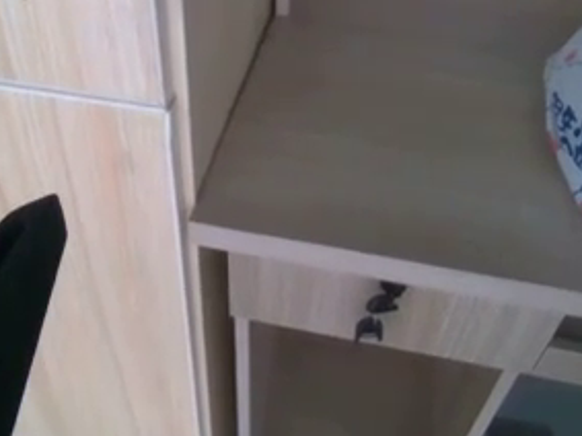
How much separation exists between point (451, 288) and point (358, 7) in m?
0.36

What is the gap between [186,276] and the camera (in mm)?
586

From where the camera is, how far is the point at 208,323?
665 millimetres

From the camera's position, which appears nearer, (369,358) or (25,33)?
(25,33)

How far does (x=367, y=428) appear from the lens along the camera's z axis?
0.99 metres

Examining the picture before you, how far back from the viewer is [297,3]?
2.426 ft

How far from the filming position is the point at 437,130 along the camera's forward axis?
0.62 meters

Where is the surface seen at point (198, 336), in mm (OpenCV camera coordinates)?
(-91, 118, 661)

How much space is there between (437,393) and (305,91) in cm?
54.3

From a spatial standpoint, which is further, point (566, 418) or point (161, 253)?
point (566, 418)

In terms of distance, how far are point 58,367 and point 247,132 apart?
1.158 feet

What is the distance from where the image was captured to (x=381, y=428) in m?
0.99

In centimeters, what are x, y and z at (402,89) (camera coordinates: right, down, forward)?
(10.5, -12.0, 65.3)

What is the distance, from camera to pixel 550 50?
0.70 meters

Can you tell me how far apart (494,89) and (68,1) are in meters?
0.41

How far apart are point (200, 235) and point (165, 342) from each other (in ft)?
0.56

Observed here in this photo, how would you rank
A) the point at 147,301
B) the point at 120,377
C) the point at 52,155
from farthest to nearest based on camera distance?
the point at 120,377, the point at 147,301, the point at 52,155

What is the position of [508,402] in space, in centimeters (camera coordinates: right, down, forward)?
(36.6, 31.1, 114.2)

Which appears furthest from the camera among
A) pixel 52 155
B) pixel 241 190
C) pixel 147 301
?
pixel 147 301

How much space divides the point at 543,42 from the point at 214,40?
379 mm

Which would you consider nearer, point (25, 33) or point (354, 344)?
point (25, 33)

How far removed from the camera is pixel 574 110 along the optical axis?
0.56 metres

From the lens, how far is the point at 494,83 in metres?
0.67
